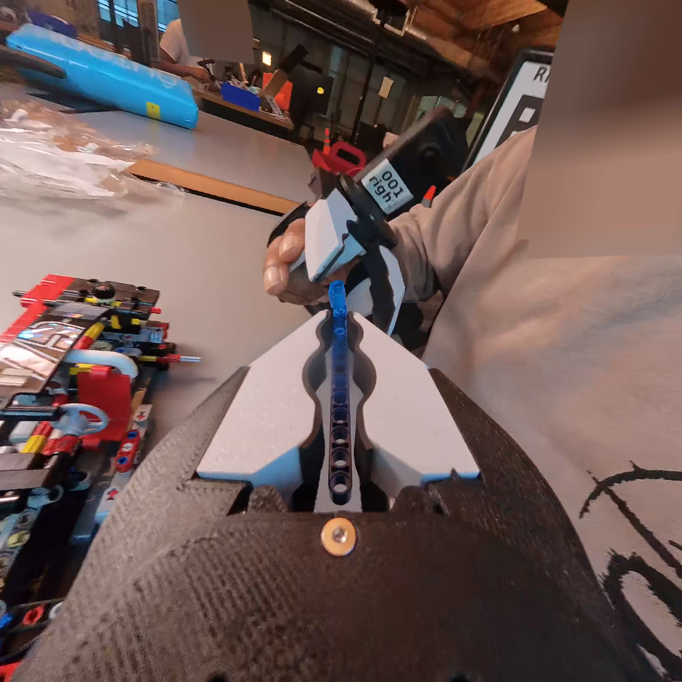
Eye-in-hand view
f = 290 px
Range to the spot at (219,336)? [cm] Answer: Maybe 28.8 cm.
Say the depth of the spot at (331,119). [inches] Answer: I'd say 191.4 in.
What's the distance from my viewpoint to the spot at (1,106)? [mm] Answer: It's roughly 442 mm from the lens.
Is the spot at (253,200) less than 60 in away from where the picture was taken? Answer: yes
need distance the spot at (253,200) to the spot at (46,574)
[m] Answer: They're about 0.621 m apart.
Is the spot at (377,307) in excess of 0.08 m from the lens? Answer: yes
